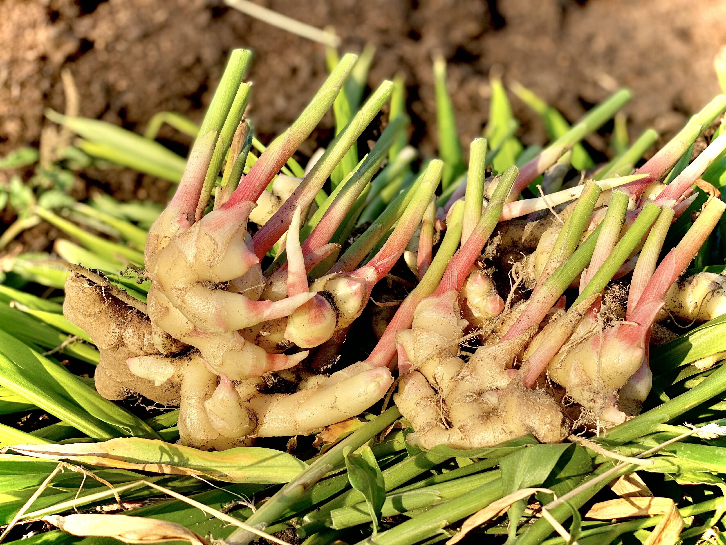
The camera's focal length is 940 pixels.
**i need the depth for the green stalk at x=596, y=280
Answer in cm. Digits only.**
43.0

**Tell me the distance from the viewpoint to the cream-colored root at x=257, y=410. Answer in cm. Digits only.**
45.9

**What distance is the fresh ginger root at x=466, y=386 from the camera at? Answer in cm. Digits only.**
43.5

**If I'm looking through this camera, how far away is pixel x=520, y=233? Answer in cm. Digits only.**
50.4

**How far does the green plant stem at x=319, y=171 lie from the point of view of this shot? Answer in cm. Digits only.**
46.3

